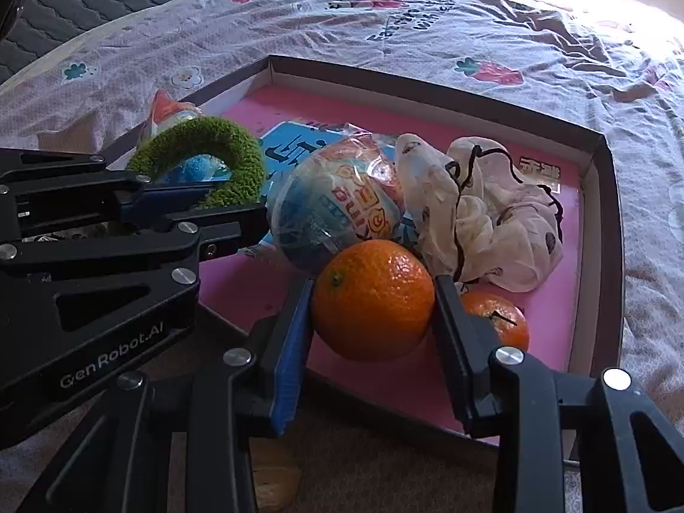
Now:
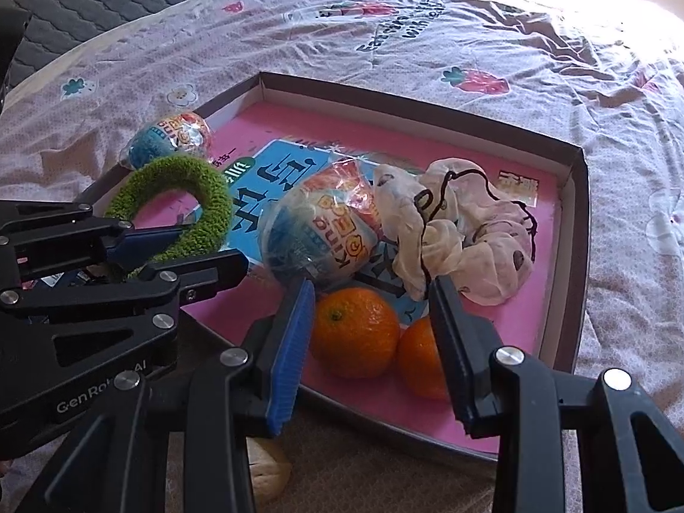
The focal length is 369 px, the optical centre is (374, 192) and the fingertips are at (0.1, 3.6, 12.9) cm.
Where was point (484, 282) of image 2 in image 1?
[518, 264]
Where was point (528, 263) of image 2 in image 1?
[559, 246]
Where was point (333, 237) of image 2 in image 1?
[354, 210]
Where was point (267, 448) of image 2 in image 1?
[273, 450]
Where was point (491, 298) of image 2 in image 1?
[526, 282]
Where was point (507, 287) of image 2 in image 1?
[542, 270]
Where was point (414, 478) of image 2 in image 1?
[442, 482]
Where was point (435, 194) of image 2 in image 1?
[462, 168]
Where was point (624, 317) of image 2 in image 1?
[655, 305]
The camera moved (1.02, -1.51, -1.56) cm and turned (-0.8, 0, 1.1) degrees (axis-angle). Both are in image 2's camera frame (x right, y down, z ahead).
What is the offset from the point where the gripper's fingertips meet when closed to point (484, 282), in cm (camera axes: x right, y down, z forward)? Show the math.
Match in image 1: (518, 264)
Lens distortion: too large to triangulate
Depth by eye ≈ 14.9 cm
Right of the camera ≈ 4.7 cm
Down from the camera ≈ 3.9 cm
From the fingertips = (right, down, depth) − fingertips = (4.7, 3.9, 14.9) − (0.1, 3.6, 12.9) = (4.6, 0.3, 2.0) cm
Is that point where the fingertips would close? no
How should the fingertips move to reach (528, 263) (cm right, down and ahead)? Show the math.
Match in image 1: (559, 246)
Lens distortion: too large to triangulate
Depth by eye ≈ 16.9 cm
Right of the camera ≈ 7.6 cm
Down from the camera ≈ 3.5 cm
From the fingertips = (right, down, depth) − fingertips = (7.6, 3.5, 16.9) − (0.1, 3.6, 12.9) = (7.5, -0.1, 4.0) cm
Is that point where the fingertips would close? no
